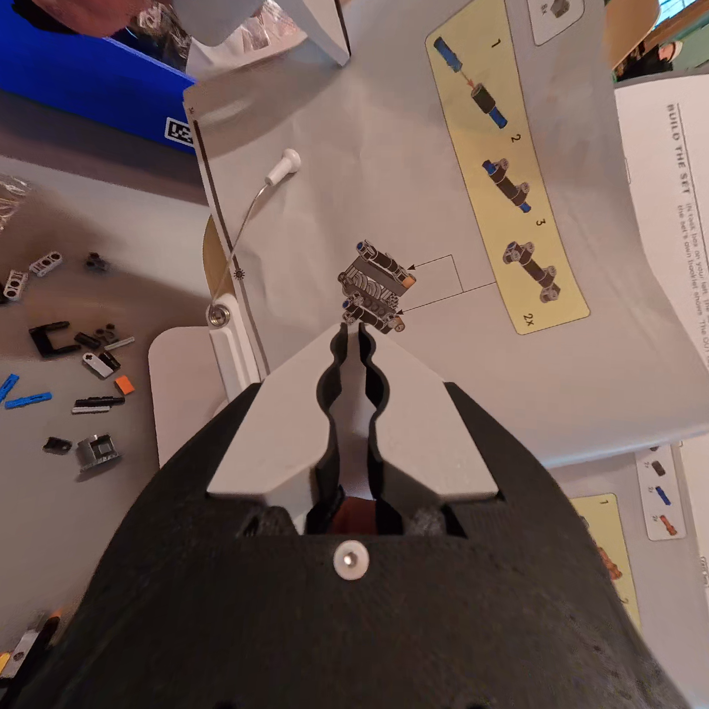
The point at (690, 549) appears at a camera distance of 14.2cm.
Of the point at (300, 416) and the point at (490, 284), the more distant from the viewpoint is the point at (490, 284).
Seen from the camera, the point at (359, 217) lies at a depth of 14.8cm.
A straight line from the point at (490, 284) to the point at (359, 217) would be 7.1cm long.
The camera is separated from the point at (479, 34) by 13.2cm.
A string stretched from the point at (690, 549) to the point at (300, 416) would measure 20.1cm.
Looking through the camera, the point at (488, 359) is about 13.4cm away.
